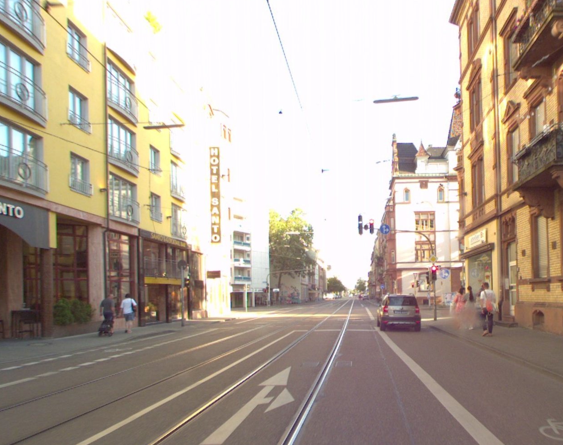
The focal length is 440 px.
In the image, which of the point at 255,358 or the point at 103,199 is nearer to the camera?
the point at 255,358

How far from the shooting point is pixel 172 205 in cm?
3070

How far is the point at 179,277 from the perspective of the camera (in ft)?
96.2

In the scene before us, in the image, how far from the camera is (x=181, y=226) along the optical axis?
30973 millimetres

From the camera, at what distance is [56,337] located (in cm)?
1741

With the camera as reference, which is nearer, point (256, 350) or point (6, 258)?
point (256, 350)

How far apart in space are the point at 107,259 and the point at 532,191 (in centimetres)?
1922

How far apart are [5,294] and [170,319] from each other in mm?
10604

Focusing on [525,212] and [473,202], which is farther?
[473,202]

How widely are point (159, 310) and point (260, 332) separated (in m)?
12.0

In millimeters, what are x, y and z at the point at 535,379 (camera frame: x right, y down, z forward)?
(4535, 2713, 6866)

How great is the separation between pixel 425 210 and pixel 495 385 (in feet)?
174

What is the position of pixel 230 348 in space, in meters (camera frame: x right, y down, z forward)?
(-1.42, 3.63, 12.78)

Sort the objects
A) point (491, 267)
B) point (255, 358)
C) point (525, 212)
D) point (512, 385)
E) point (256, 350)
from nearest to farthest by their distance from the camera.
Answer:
point (512, 385) → point (255, 358) → point (256, 350) → point (525, 212) → point (491, 267)

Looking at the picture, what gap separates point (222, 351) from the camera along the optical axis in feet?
40.0

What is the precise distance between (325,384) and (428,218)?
5345 cm

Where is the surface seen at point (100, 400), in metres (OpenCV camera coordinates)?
(-2.48, 2.48, 6.36)

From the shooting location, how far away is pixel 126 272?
24695mm

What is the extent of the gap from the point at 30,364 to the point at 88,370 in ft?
7.33

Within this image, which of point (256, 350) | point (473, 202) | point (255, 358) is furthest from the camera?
point (473, 202)

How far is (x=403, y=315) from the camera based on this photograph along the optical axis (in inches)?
700

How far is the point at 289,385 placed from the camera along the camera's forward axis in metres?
6.92

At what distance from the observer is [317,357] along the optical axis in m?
10.3
